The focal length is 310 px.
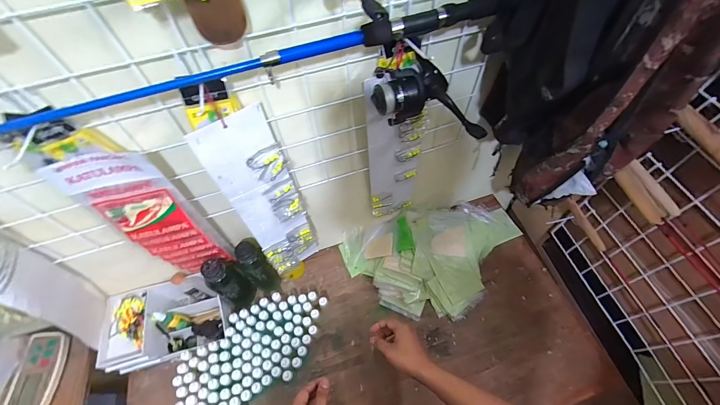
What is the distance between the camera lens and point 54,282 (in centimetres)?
52.0

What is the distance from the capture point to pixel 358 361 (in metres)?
0.691

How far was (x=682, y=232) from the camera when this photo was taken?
1.647 feet

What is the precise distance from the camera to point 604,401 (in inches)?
30.11

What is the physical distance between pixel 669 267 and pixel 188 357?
3.046 ft

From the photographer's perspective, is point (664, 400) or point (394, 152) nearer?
point (394, 152)

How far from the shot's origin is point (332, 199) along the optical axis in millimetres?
680

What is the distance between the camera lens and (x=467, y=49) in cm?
46.4

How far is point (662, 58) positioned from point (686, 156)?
0.769 ft

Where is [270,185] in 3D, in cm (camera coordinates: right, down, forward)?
(-14.0, -2.7, 49.3)

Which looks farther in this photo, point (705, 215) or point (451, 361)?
point (451, 361)

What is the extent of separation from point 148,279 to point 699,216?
1.080 meters

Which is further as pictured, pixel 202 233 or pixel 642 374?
pixel 642 374

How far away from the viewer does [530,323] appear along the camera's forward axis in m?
0.707

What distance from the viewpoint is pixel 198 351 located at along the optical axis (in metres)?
0.664

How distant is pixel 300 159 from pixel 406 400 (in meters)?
0.532

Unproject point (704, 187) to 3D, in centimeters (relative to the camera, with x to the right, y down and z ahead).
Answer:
(51.6, -2.2, 47.0)

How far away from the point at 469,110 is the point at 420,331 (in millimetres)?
484

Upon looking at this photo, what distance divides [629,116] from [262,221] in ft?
1.874

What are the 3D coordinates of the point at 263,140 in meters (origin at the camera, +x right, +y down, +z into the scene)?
(-0.135, -0.087, 0.439)

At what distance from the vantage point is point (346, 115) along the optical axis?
48.7 centimetres
